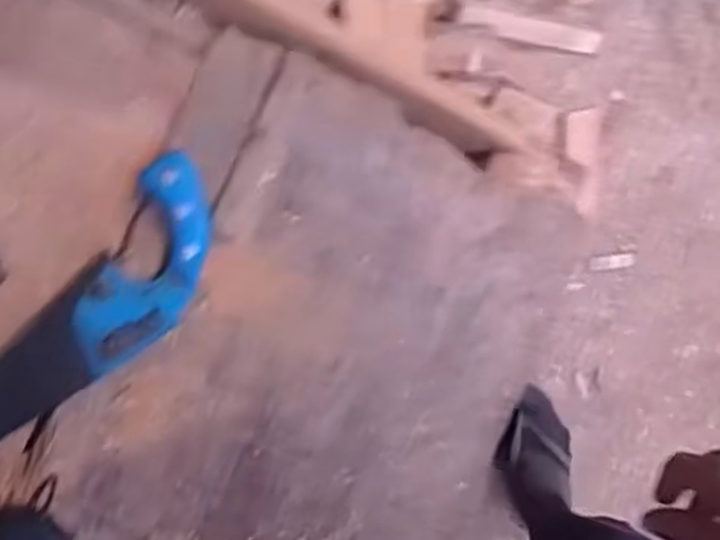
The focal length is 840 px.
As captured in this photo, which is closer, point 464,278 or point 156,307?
point 156,307

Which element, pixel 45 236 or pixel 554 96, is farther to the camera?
pixel 554 96

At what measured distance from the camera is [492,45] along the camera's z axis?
1.273 metres

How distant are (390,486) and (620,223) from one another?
0.983 metres

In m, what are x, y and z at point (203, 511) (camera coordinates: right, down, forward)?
(-0.129, 0.200, 0.669)

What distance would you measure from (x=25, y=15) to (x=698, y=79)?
1118 millimetres

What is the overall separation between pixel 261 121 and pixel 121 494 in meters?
0.320

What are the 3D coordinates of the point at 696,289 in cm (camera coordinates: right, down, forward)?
(61.3, 3.9, 159.9)

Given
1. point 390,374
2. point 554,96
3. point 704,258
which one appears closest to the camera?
point 390,374

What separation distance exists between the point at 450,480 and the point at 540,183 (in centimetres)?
28.6

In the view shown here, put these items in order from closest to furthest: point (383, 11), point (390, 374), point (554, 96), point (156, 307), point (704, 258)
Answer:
point (156, 307)
point (390, 374)
point (383, 11)
point (554, 96)
point (704, 258)

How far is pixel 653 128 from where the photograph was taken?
1.532 metres

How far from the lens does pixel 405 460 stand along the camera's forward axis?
28.11 inches

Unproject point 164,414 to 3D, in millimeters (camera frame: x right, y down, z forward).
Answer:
(-158, 117, 659)

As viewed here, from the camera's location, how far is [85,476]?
0.646 m

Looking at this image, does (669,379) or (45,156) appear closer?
(45,156)

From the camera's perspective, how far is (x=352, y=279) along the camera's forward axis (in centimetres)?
69.9

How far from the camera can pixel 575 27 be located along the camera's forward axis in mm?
1428

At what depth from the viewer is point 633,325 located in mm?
1569

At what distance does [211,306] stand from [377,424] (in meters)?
0.174

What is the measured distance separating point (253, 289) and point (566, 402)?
100.6 cm

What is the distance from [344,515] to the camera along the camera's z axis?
0.697 m

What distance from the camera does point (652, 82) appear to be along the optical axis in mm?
1505
